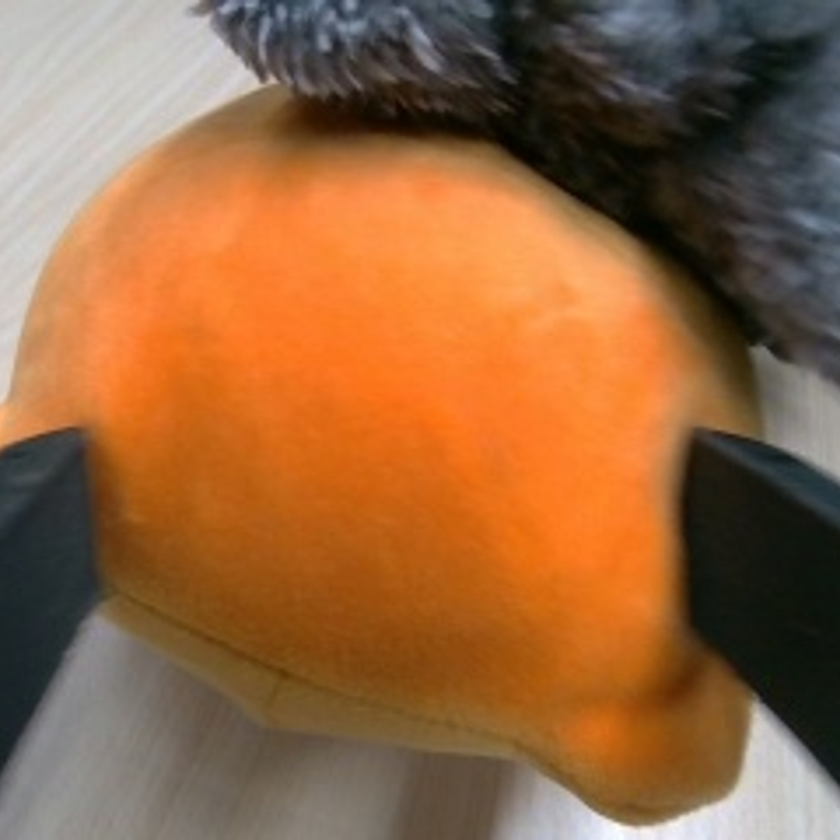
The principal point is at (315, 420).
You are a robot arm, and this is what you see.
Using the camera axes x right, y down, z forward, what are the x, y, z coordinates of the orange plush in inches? [0.3, -0.2, 3.1]
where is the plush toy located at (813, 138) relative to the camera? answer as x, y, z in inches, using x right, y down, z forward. [2.3, -1.3, 3.5]
